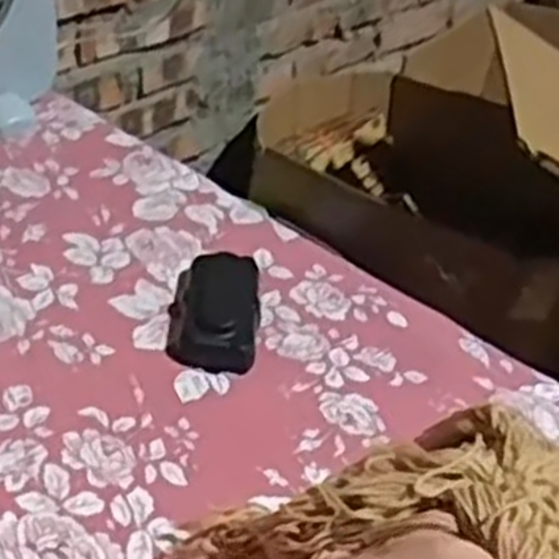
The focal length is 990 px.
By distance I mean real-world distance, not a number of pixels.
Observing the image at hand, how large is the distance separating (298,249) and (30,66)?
0.993 feet

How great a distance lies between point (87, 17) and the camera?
4.033 ft

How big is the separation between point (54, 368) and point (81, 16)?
0.73 metres

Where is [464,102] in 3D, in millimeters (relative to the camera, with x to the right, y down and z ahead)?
(278, -267, 1526)

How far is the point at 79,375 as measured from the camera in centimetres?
60.3

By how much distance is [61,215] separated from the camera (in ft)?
2.44

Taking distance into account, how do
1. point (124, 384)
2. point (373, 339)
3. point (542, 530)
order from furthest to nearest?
point (373, 339), point (124, 384), point (542, 530)

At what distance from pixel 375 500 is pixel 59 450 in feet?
0.67

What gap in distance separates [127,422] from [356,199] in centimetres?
76.9

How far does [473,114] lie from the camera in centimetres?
151.6

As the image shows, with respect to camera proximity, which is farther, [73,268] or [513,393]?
[73,268]

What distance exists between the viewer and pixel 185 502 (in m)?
0.53

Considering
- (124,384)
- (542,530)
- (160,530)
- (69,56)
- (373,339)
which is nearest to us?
(542,530)

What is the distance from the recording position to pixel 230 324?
0.63 meters

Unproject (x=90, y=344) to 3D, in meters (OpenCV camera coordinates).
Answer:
(-0.121, 0.042, 0.628)

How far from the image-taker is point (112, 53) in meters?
1.29

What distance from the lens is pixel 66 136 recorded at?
2.764ft

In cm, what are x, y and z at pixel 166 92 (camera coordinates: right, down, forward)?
(-15.9, -26.2, 140.0)

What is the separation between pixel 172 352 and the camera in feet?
2.07

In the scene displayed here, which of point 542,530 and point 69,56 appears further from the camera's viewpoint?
point 69,56

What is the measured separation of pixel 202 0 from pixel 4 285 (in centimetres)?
79.9

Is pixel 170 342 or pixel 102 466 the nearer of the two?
pixel 102 466

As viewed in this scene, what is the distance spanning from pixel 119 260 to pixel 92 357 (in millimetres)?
109
